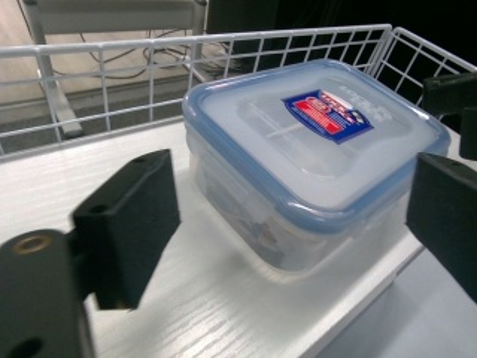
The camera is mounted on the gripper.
Not the length, the width: how wide is the box at [307, 137], in mm?
99 millimetres.
Tell me the distance from the viewpoint to the box at [307, 137]. (Unit: mm)
145 millimetres.
